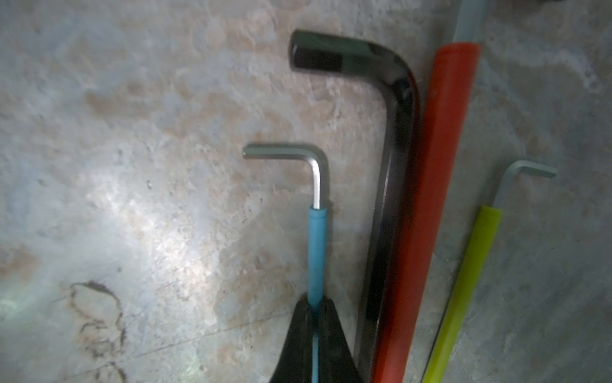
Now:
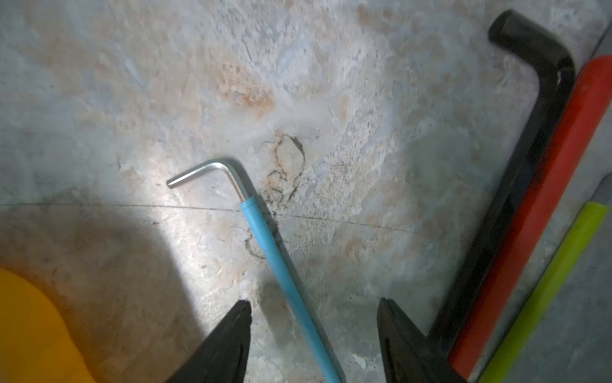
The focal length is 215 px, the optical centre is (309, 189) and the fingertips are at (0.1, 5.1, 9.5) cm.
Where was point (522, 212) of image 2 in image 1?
[402, 255]
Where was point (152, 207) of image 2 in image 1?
out of view
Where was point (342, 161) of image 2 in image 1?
[166, 281]
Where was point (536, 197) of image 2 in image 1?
[411, 238]
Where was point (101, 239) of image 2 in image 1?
out of view
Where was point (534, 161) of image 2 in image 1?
[397, 203]
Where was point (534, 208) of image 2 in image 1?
[412, 250]
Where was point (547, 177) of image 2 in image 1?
[417, 213]
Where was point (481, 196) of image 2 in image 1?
[356, 247]
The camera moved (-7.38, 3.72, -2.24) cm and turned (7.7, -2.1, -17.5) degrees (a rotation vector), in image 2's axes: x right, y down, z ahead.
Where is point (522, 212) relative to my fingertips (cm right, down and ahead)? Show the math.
In image 1: (402, 255)
Lens distortion: small
Corrected for the turn = (402, 255) rotated by (-7.7, 2.1, 17.5) degrees = (387, 318)
Shift in x = 387 - 522 = -135 px
Pixels from centre = 387 - 309 = 78 px
Depth = (focal length * move right - pixels from centre * move ahead) / shift = (215 * (-7.38) - 78 * (-2.24)) / (-135) = (-1586.7 - (-174.72)) / (-135) = -1411.98 / (-135) = 10.5 cm
Right of the camera = (x - centre x) * depth / focal length = (522 - 309) * 10.5 / 215 = 10.4 cm
Down from the camera = (y - centre y) * depth / focal length = (212 - 189) * 10.5 / 215 = 1.1 cm
Offset = (right, down, depth) - fingertips = (10.4, 1.1, 10.5) - (0.1, 5.1, 9.5) = (10.3, -4.0, 1.0) cm
Would closing now pinch that exact spot? no
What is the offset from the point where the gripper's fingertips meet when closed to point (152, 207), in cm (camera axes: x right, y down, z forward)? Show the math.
In image 1: out of view, so can't triangulate
Depth by eye ≈ 9.5 cm
Right of the camera = (x - centre x) * depth / focal length = (152 - 309) * 9.5 / 215 = -6.9 cm
Down from the camera = (y - centre y) * depth / focal length = (207 - 189) * 9.5 / 215 = 0.8 cm
Offset = (right, down, depth) - fingertips = (-6.9, 0.8, 9.5) - (0.1, 5.1, 9.5) = (-7.0, -4.3, 0.0) cm
Would closing now pinch that exact spot? no
